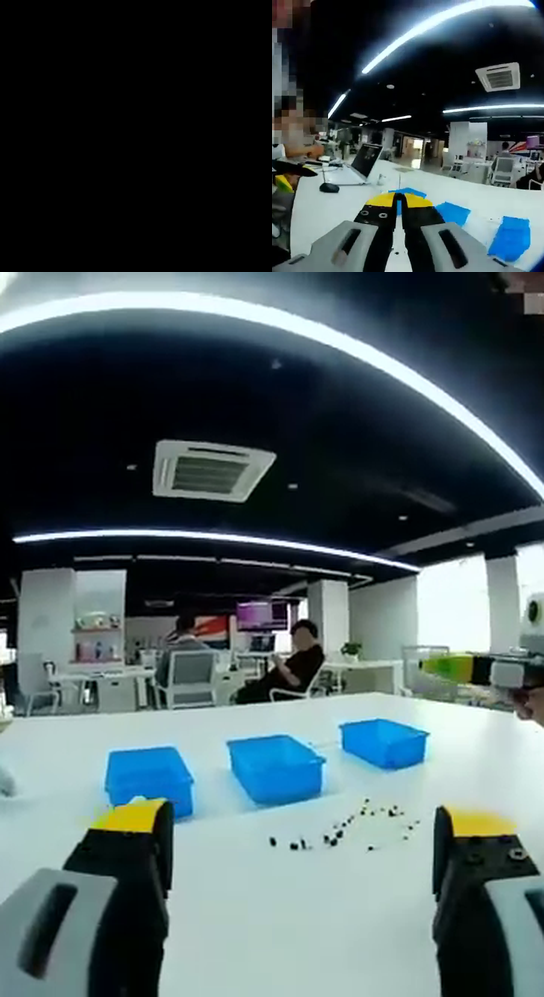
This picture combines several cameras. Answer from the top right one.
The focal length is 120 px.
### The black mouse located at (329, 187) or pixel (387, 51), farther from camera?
pixel (387, 51)

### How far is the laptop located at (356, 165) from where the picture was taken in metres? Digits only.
0.81

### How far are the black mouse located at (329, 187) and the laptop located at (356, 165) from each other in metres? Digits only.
0.40

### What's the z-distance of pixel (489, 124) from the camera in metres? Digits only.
4.34

